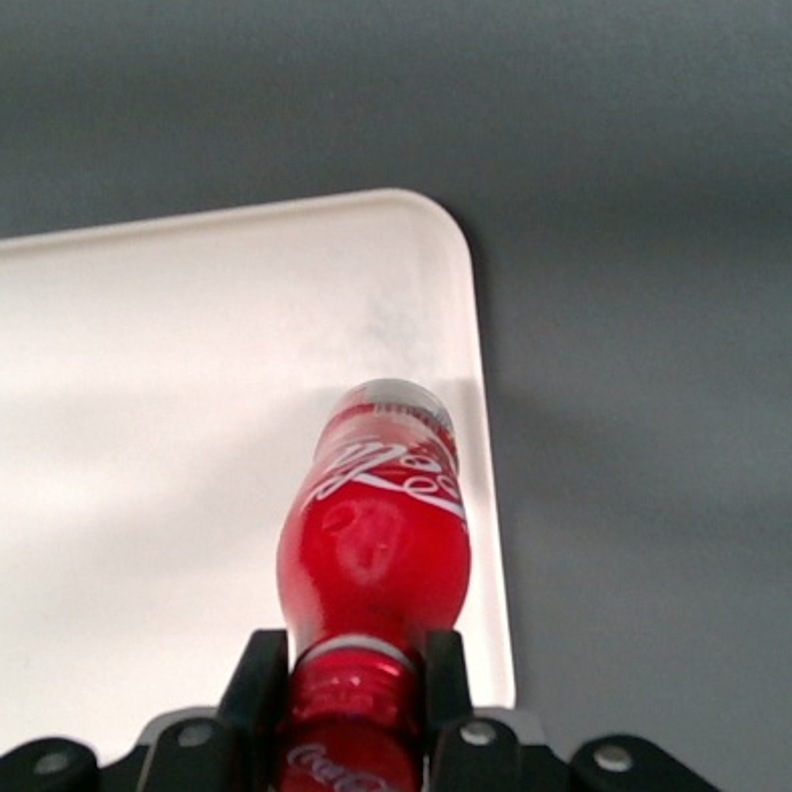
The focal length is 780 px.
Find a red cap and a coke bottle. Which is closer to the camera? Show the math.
Red cap: pixel (351, 766), depth ≈ 12.7 cm
Coke bottle: pixel (375, 520), depth ≈ 18.2 cm
Compare the depths: 12.7 < 18.2
Answer: red cap
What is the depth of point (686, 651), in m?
0.369
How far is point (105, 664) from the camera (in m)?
0.386
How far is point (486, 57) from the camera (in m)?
0.326
